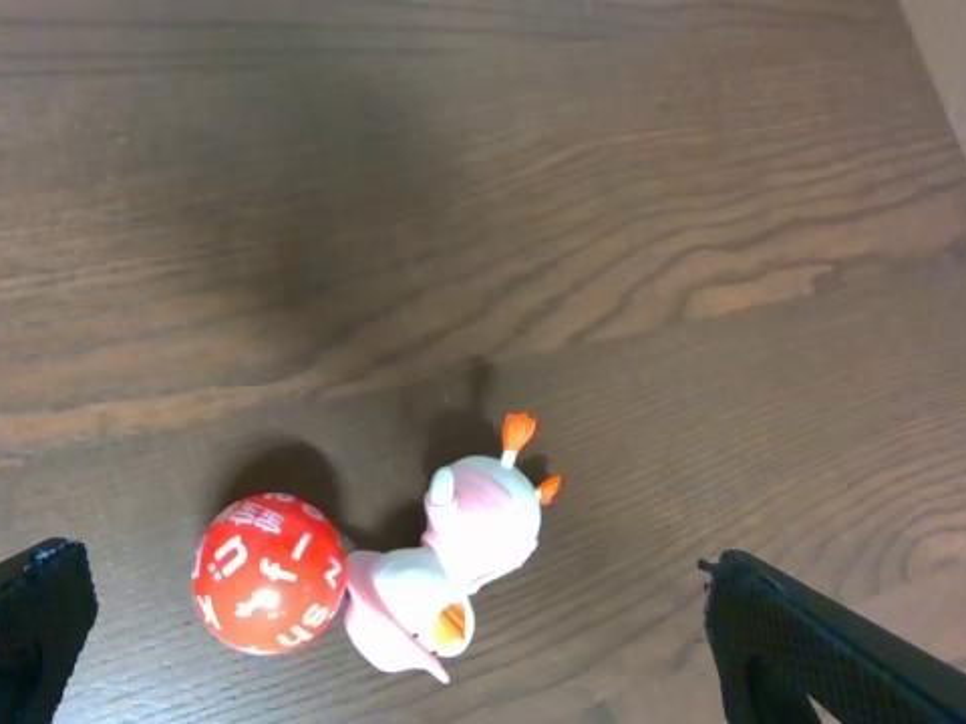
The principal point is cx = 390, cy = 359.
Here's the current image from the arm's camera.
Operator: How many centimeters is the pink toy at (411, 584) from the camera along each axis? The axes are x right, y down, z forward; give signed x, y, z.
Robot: (0.9, 9.5, 27.6)
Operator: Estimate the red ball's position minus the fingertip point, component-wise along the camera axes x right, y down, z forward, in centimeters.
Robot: (-4.6, 4.7, 15.1)
